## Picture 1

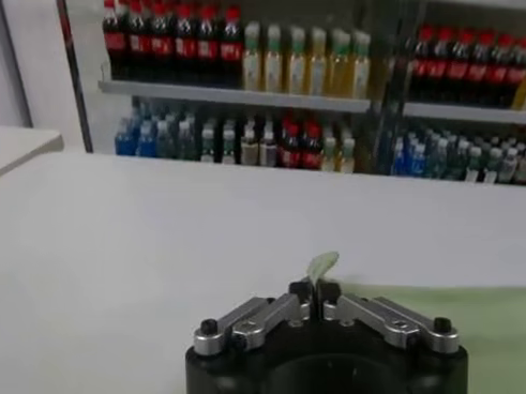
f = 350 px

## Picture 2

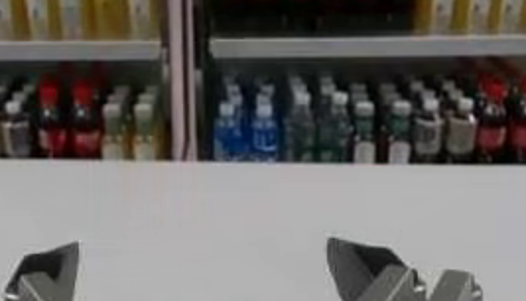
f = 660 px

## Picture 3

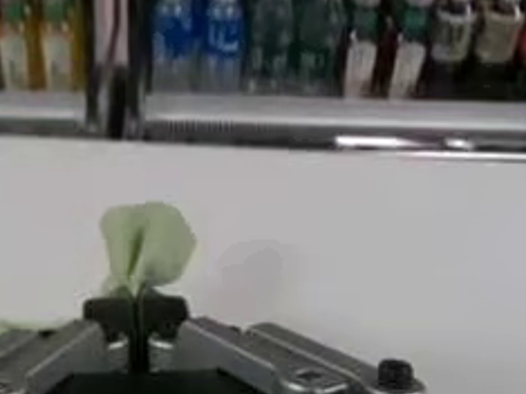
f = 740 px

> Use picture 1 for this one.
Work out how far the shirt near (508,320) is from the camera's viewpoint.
234 millimeters
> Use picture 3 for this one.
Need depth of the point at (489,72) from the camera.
1242 millimeters
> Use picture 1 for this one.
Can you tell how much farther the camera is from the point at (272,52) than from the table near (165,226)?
829 millimeters
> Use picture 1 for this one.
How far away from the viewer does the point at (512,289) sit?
262 millimeters
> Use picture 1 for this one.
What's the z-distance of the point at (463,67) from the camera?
1141 millimeters
